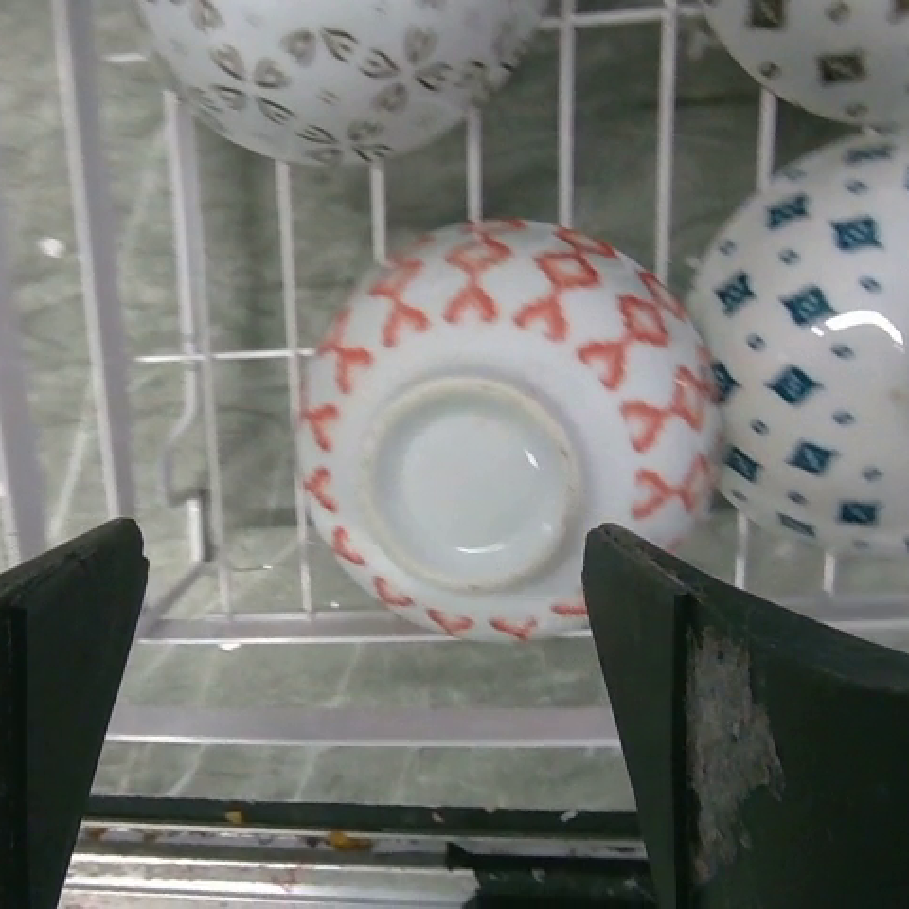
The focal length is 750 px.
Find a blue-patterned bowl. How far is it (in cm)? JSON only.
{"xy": [837, 298], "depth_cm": 16.6}
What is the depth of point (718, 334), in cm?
19.2
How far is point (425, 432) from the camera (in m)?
0.16
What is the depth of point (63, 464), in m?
0.28
